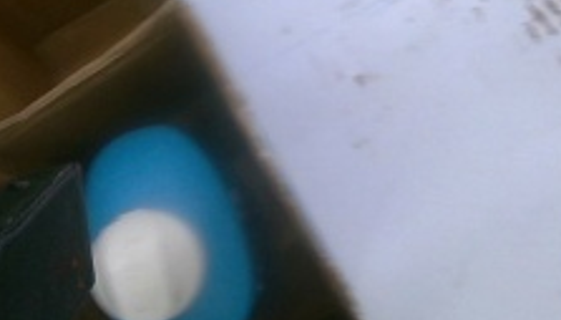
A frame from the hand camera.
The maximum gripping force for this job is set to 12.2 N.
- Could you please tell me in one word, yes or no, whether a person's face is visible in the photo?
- No
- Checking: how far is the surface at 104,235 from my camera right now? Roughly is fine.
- Close to 16 centimeters.
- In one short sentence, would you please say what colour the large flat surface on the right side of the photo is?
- It is a pale, whitish surface with a few darker marks.
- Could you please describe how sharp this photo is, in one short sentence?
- The photo is blurry, with soft edges throughout.
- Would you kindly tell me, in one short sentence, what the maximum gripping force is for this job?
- The maximum gripping force is 12.2 N.
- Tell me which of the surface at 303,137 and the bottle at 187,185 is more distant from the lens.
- The surface at 303,137 lies farther out.
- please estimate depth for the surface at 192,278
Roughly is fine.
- It's about 16 centimeters away.
